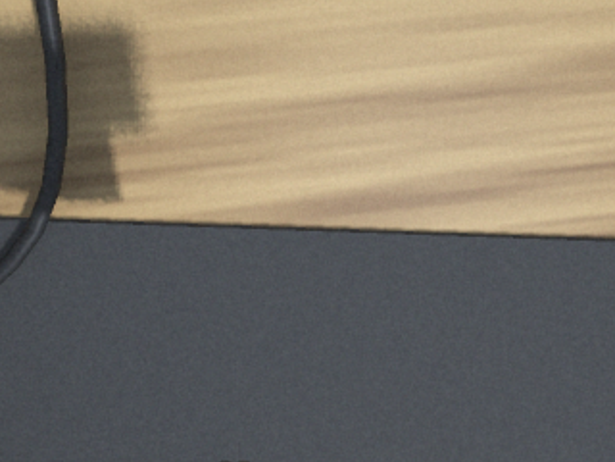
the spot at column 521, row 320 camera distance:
206 millimetres
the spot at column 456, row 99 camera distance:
183 millimetres
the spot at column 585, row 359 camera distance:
213 millimetres
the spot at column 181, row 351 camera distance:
198 millimetres
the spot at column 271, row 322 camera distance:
198 millimetres
